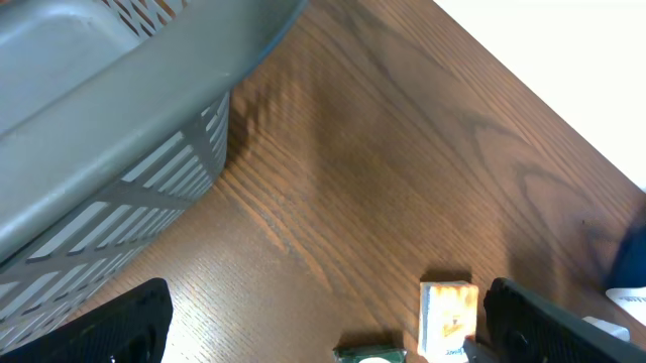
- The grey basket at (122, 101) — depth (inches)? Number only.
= 3.2
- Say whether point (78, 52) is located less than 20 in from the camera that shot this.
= Yes
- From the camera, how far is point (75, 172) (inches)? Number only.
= 3.0
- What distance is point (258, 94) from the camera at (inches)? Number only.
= 13.9
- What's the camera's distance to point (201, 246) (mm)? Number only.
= 317
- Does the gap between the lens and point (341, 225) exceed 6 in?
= Yes
